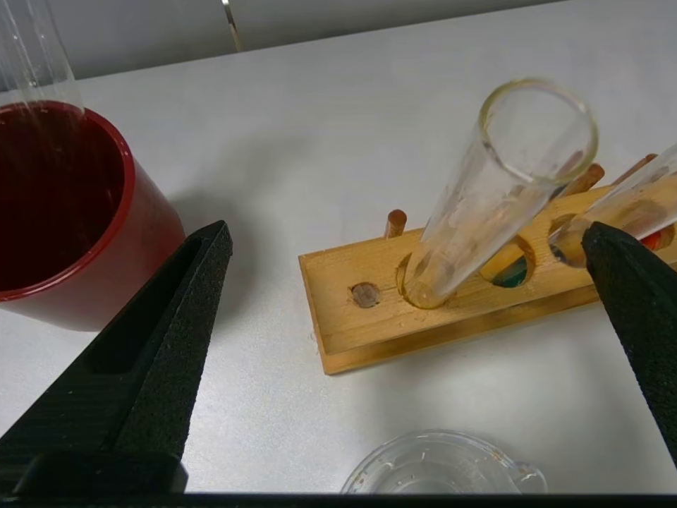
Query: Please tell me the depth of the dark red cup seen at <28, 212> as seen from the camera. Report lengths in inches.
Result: 8.4 in, roughly.
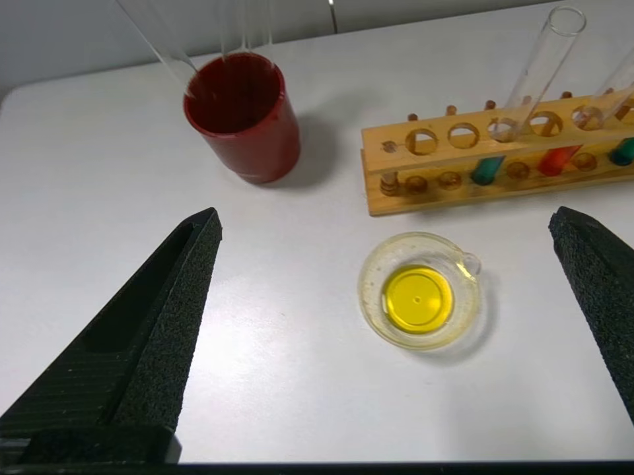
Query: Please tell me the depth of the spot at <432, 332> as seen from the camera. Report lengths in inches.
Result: 13.3 in, roughly.
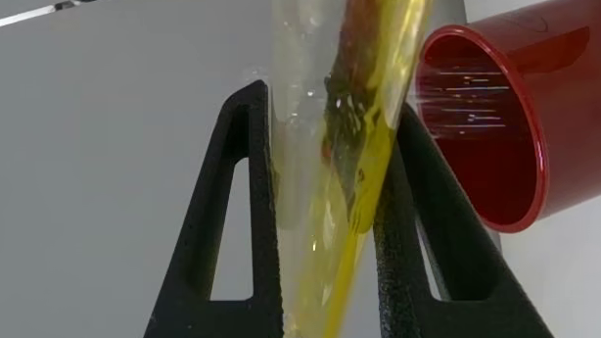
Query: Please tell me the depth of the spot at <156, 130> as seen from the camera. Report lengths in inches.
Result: 14.1 in, roughly.
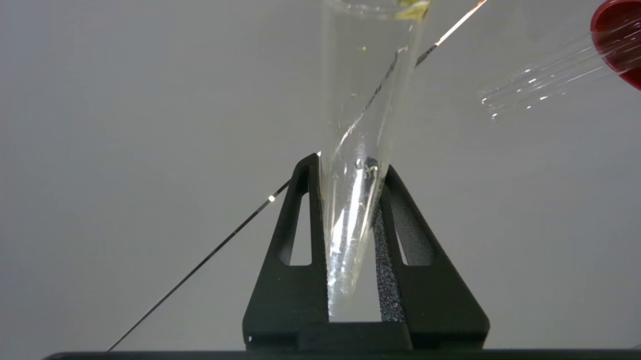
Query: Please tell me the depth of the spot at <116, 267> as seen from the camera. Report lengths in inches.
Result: 18.8 in, roughly.
